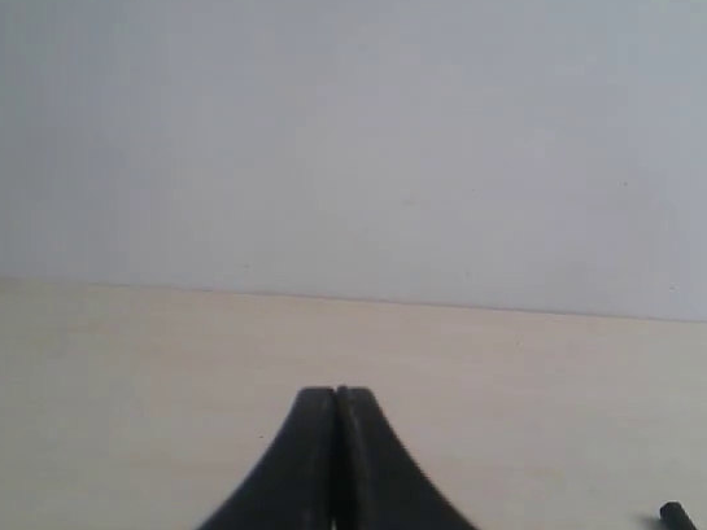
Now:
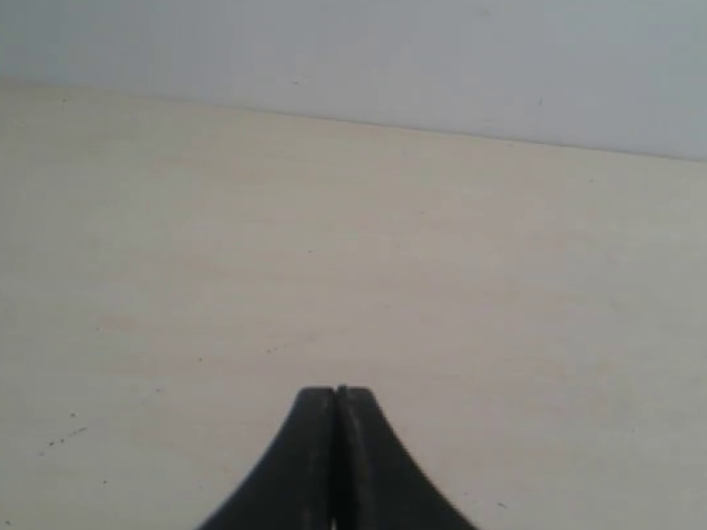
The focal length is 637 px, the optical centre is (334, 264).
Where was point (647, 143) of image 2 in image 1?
[569, 303]
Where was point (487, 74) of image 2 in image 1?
[420, 252]
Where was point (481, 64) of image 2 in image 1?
[414, 244]
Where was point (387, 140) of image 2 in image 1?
[335, 314]
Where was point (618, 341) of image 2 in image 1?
[552, 512]
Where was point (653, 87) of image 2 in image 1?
[565, 257]
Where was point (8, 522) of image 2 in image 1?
out of view
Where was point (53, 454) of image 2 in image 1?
out of view
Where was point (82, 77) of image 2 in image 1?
[51, 271]
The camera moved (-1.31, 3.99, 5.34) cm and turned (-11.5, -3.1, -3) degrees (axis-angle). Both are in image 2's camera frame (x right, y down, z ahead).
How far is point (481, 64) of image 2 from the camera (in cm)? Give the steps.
Match in image 1: (414, 244)
Lens distortion: small
Corrected for the turn = (414, 244) rotated by (11.5, 3.1, 3) degrees = (456, 118)
Disparity in y = 118 − 64 = 54 px
Pixels from centre = 118 − 264 = -146 px
Depth = (focal length × move down − pixels from centre × move ahead) / disparity = (637 × 3.99 − (-146) × 5.34) / 54 = (2541.63 − (-779.64)) / 54 = 3321.27 / 54 = 61.5 cm
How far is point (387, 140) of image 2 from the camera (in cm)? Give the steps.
Match in image 1: (335, 314)
Lens distortion: small
Corrected for the turn = (335, 314) rotated by (11.5, 3.1, 3) degrees = (370, 187)
Disparity in y = 187 − 140 = 47 px
Pixels from centre = 187 − 264 = -77 px
Depth = (focal length × move down − pixels from centre × move ahead) / disparity = (637 × 3.99 − (-77) × 5.34) / 47 = (2541.63 − (-411.18)) / 47 = 2952.81 / 47 = 62.8 cm
